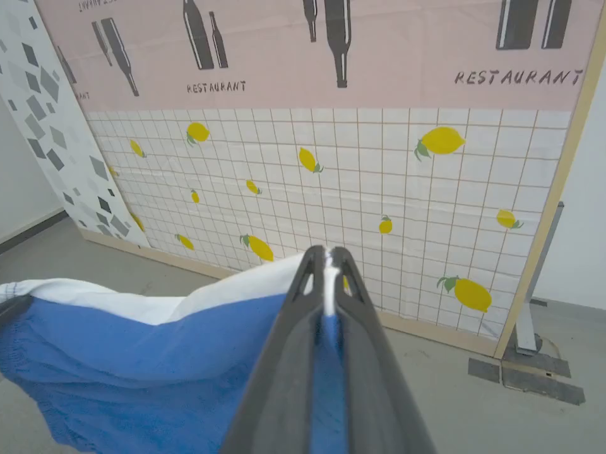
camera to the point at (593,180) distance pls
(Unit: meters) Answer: About 0.614 meters
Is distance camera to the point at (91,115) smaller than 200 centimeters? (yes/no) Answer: Yes
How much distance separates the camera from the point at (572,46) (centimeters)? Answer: About 40.7 centimeters
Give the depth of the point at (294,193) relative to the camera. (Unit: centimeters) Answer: About 77.7 centimeters
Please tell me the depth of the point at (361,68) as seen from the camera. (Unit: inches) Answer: About 21.7 inches
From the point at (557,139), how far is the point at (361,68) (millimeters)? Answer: About 343 millimeters
